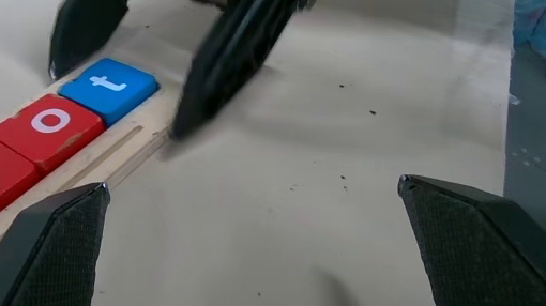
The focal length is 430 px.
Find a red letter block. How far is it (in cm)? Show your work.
Location: (52, 127)
Edge pixels: (18, 152), (80, 107)
Size in the image = sqrt((80 - 18)^2 + (152 - 107)^2) = 77 px
Real size ≈ 3.0 cm
Depth = focal length * real size / size in the image = 430 * 3.0 / 77 = 16.8 cm
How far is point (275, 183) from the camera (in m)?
0.154
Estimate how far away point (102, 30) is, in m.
0.202
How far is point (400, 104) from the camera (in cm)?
18.8
